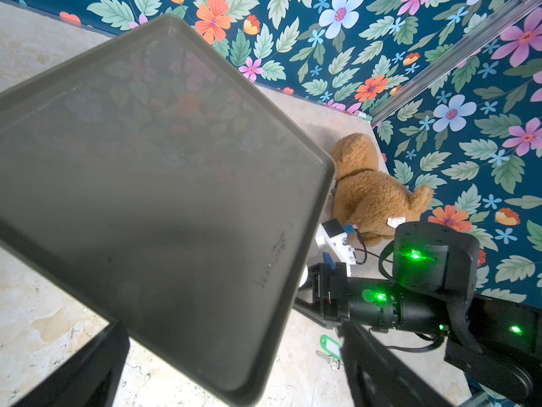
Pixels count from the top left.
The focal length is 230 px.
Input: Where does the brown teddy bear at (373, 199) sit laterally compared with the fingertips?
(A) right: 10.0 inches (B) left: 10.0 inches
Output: (A)
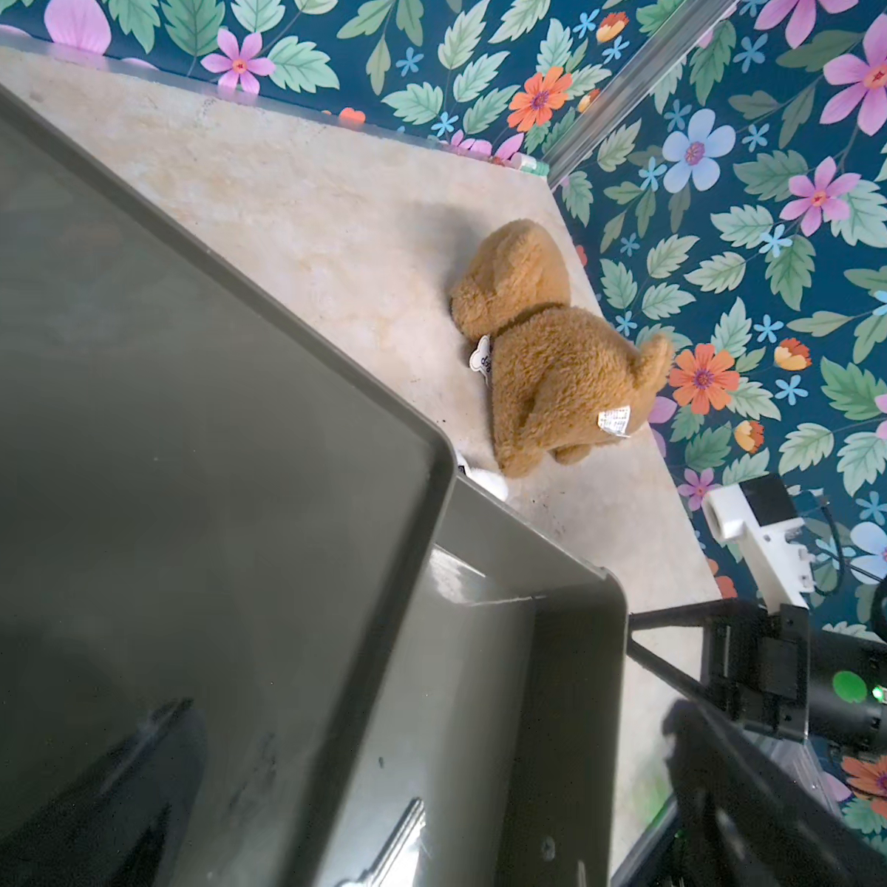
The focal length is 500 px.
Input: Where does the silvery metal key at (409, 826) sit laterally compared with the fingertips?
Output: left: 0.5 inches
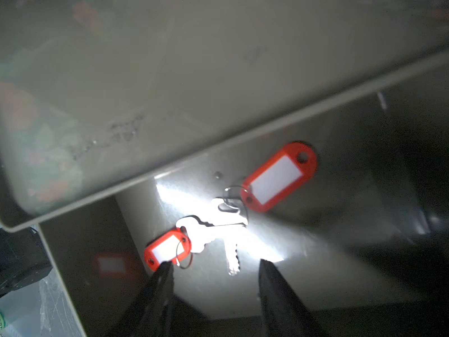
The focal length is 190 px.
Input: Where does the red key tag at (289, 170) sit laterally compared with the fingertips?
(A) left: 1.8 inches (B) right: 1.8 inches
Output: (B)
